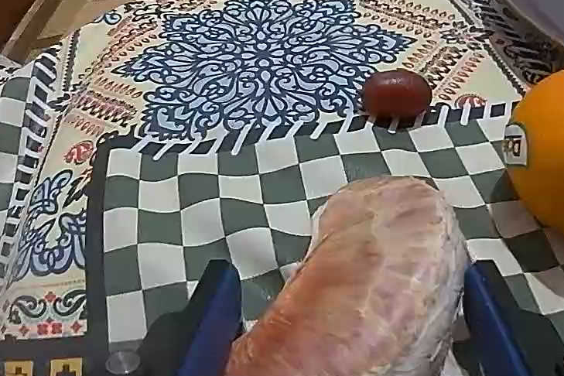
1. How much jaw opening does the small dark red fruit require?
1.9 cm
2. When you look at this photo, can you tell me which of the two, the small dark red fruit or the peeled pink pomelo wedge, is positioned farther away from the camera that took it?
the small dark red fruit
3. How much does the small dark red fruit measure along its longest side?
2.7 cm
